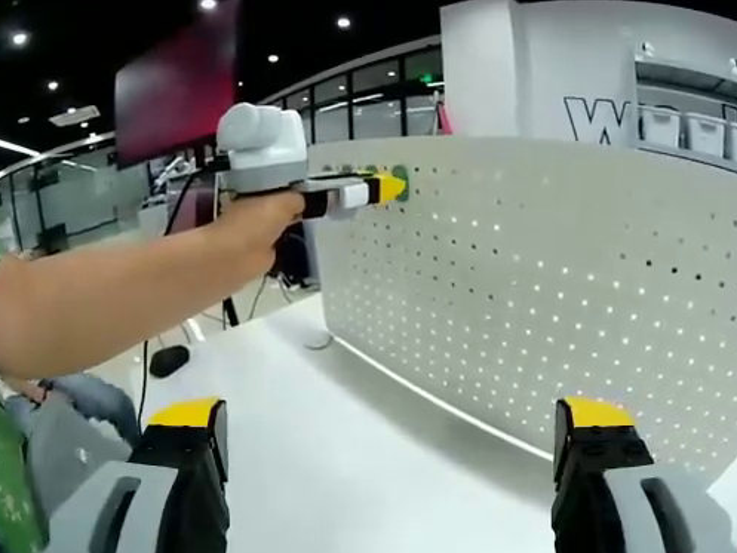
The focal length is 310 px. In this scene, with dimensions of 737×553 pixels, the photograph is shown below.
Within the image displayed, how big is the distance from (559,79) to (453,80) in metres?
0.954

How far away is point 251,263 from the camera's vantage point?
25.2 cm

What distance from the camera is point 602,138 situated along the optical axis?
5.743 feet

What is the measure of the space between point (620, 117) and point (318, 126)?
455.1 cm

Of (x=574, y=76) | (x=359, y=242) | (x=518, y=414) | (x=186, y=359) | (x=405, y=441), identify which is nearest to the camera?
(x=518, y=414)

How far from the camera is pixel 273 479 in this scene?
32.6cm

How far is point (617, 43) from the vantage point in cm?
130.4

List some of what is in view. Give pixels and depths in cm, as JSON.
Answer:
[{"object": "white table", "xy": [356, 484], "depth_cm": 32.2}]

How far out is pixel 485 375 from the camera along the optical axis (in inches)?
14.01

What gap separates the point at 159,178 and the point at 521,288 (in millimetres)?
5299

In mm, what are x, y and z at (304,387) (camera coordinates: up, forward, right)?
(-186, 493, -108)

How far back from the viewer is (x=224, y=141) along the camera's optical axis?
0.216 metres

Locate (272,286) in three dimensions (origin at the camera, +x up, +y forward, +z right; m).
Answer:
(-0.102, 2.816, -0.894)

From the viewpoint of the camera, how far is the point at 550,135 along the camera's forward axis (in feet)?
6.826

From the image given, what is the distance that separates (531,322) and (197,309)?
31.3 centimetres

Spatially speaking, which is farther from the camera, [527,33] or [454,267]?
[527,33]

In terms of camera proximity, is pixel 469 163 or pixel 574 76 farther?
pixel 574 76

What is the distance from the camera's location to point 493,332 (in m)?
0.329
